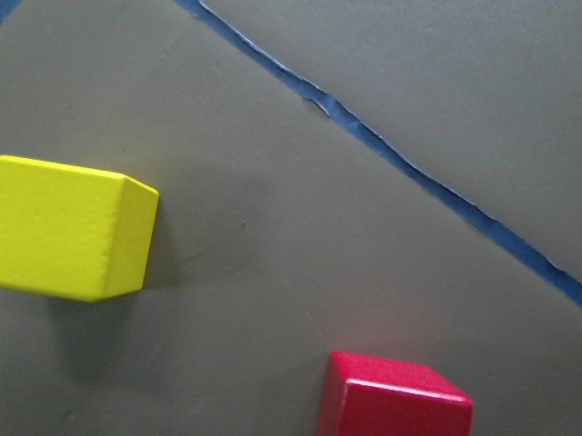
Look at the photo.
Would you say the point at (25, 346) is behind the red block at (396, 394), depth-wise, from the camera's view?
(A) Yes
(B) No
(A) Yes
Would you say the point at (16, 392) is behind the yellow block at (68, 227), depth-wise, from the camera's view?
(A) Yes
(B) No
(A) Yes
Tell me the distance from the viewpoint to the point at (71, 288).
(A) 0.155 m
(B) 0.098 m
(A) 0.155 m
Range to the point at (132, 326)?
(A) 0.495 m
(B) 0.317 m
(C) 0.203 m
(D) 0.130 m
(C) 0.203 m
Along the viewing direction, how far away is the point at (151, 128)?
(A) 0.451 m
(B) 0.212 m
(B) 0.212 m
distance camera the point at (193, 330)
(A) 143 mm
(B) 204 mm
(B) 204 mm
